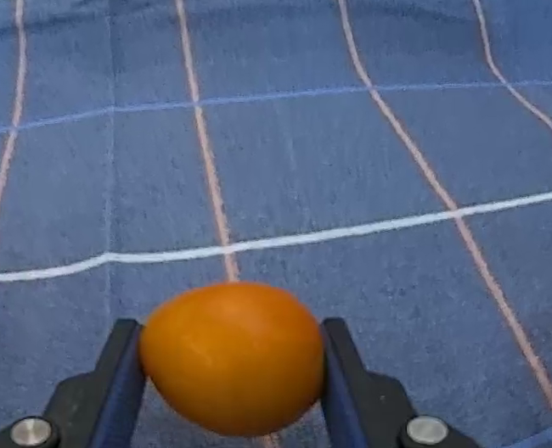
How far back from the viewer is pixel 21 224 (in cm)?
18.1

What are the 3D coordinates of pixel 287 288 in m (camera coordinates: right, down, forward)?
(0.004, 0.021, 0.170)

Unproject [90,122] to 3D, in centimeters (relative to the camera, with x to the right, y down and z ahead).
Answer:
(-8.5, -4.7, 22.5)

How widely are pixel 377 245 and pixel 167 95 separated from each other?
12.6 centimetres

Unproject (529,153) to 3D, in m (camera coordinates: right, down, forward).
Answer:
(0.123, -0.033, 0.228)

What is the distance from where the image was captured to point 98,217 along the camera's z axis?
18.5 cm

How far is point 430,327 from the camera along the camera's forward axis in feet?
0.529

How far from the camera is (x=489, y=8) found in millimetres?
284

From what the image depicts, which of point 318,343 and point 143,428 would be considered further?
point 143,428

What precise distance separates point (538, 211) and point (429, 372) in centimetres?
9.4

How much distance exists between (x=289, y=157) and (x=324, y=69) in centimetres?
7.4

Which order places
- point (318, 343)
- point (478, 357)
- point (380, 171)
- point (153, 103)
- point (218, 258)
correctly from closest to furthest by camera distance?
point (318, 343)
point (478, 357)
point (218, 258)
point (380, 171)
point (153, 103)

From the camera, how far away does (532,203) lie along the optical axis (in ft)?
0.665

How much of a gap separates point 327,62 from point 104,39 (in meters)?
0.118

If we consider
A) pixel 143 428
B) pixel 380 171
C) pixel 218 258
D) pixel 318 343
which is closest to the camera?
pixel 318 343

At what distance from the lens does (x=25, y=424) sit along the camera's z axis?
0.250 feet

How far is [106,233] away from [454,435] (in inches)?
5.50

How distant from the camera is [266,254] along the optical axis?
17.9 centimetres

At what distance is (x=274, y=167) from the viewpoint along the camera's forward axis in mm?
211

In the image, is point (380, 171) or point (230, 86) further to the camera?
point (230, 86)

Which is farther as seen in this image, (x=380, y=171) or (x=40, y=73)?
(x=40, y=73)

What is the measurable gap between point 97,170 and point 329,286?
105mm

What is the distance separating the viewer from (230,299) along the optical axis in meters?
0.105
